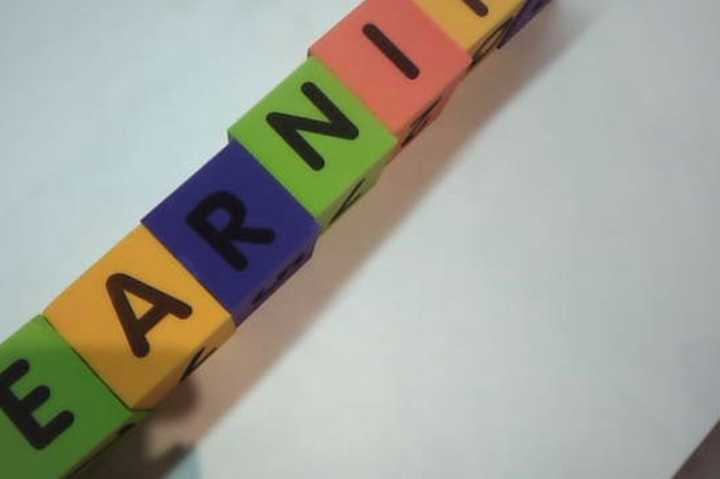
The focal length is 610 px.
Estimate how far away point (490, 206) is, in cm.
30.6
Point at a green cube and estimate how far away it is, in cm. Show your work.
Position in the image: (311, 133)
Edge pixels: (279, 179), (358, 99)
Span in pixels = sqrt((358 - 279)^2 + (179 - 99)^2) = 112 px
Physical span ≈ 4.4 cm
Distance from the camera = focal length * physical span / span in pixels = 610 * 4.4 / 112 = 24.0 cm
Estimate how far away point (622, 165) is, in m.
0.318
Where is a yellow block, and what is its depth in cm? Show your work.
Position in the image: (138, 317)
Edge pixels: (91, 366), (189, 274)
Span in pixels = sqrt((189 - 91)^2 + (366 - 274)^2) = 134 px
Physical span ≈ 4.4 cm
Distance from the camera = focal length * physical span / span in pixels = 610 * 4.4 / 134 = 20.0 cm
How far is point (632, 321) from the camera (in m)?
0.304
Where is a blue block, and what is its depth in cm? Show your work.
Position in the image: (233, 226)
Edge pixels: (191, 271), (282, 186)
Span in pixels = sqrt((282 - 191)^2 + (271 - 186)^2) = 125 px
Physical span ≈ 4.5 cm
Distance from the camera = focal length * physical span / span in pixels = 610 * 4.5 / 125 = 22.0 cm
